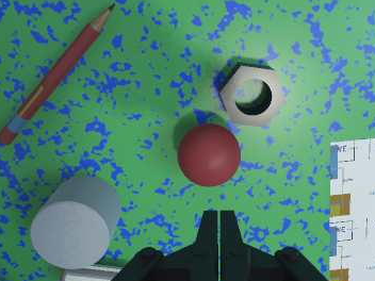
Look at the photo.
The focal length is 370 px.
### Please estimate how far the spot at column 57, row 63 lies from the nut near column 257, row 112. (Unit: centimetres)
13.5 centimeters

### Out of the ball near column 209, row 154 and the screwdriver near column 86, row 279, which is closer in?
the ball

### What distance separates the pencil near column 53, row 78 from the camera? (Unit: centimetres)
24.7 centimeters

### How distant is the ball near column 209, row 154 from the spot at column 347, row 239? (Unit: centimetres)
15.1 centimeters

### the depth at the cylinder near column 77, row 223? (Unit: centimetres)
24.5 centimeters

